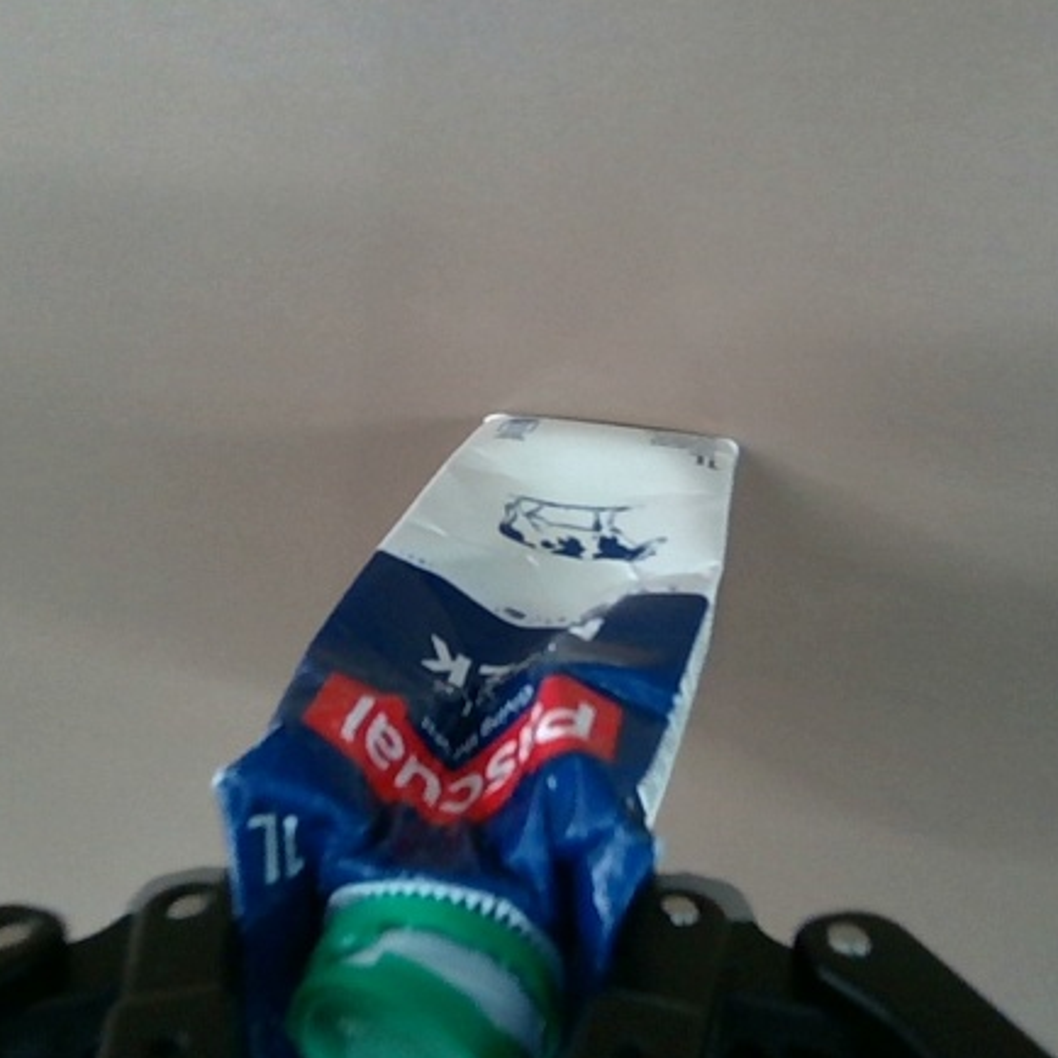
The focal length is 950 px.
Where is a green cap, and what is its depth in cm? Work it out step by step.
Pixel: (425, 978)
Edge pixels: (305, 975), (557, 975)
Span in pixels = 557 - 305 = 252 px
Physical span: about 2.8 cm
Distance from the camera = focal length * physical span / span in pixels = 950 * 2.8 / 252 = 10.6 cm
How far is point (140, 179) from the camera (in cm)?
28.2
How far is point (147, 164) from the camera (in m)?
0.280
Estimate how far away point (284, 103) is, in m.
0.266
